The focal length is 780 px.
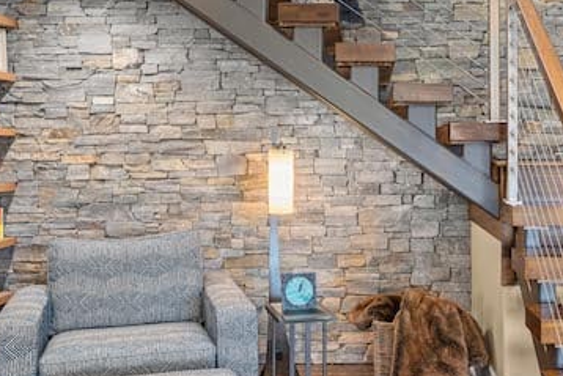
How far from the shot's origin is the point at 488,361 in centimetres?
367

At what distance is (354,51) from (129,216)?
187 centimetres

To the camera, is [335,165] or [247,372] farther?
[335,165]

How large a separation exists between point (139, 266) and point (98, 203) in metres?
0.84

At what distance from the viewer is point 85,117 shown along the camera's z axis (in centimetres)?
459

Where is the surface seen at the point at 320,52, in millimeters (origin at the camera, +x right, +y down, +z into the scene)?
(173, -605, 3454)

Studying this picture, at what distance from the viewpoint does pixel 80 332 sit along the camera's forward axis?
12.2 feet

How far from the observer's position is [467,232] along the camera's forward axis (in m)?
4.50

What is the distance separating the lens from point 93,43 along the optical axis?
179 inches

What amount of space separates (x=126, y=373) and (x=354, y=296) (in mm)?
1635

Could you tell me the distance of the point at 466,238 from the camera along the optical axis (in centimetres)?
449

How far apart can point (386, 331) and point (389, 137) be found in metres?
0.96

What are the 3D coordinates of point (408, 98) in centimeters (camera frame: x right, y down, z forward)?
(57, -40, 343)

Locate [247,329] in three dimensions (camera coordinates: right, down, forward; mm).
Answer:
(-140, 598, 3374)

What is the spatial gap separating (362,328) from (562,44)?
6.53ft

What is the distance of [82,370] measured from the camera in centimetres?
327

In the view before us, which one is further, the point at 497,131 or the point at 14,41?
the point at 14,41

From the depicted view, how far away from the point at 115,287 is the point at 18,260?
42.2 inches

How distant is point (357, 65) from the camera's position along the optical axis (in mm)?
3444

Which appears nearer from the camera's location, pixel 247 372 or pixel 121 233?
pixel 247 372

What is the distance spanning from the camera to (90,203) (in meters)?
4.63
